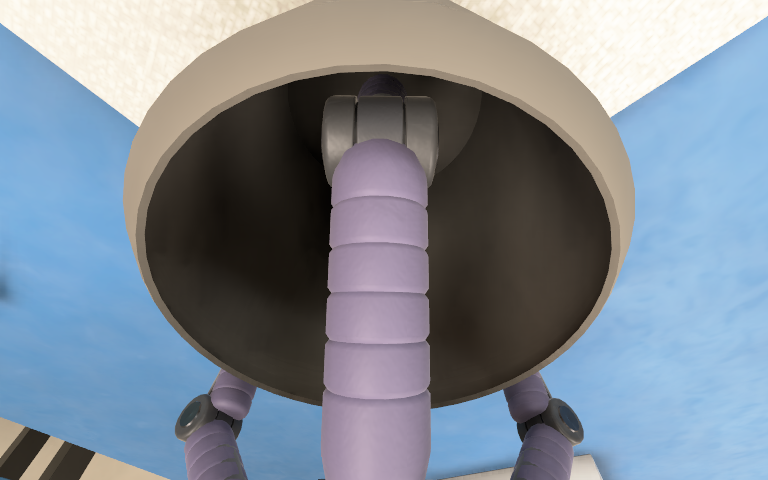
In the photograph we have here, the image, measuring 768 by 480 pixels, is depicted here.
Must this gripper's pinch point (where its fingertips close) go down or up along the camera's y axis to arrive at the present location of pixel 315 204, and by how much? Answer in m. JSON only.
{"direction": "up", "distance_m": 0.019}

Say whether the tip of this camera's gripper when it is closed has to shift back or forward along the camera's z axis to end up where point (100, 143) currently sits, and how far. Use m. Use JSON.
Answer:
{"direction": "forward", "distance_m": 0.055}

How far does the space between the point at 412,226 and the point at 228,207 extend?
6.3cm

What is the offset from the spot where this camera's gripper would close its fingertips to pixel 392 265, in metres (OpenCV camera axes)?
(0.002, -0.002, -0.092)

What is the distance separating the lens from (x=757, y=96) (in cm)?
16.8

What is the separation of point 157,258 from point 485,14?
13.1cm

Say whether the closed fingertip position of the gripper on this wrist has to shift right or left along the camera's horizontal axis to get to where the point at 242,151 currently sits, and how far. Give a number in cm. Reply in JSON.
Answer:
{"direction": "left", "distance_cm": 3.9}

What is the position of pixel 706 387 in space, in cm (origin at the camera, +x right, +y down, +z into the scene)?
(32.3, 14.8, 34.1)

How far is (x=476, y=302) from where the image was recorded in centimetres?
9.7

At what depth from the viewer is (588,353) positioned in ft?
1.005

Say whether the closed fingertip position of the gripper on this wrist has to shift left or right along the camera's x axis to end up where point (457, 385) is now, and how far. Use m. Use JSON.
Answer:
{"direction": "right", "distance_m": 0.019}

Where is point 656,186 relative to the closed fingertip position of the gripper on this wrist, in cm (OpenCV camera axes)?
(16.1, -3.7, 6.8)

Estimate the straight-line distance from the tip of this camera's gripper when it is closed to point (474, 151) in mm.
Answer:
57

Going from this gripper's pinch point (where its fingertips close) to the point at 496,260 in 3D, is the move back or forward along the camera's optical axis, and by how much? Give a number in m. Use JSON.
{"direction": "back", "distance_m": 0.034}

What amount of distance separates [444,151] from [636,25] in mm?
82

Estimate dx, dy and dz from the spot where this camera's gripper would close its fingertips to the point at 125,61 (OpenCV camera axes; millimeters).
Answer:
(-102, -76, 2)

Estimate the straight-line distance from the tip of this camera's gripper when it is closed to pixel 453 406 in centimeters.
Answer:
30.7

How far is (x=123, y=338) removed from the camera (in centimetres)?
30.0

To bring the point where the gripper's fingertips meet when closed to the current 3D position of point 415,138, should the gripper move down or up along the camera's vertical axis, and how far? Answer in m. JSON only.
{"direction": "up", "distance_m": 0.019}

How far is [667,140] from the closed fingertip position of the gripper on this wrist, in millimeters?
172
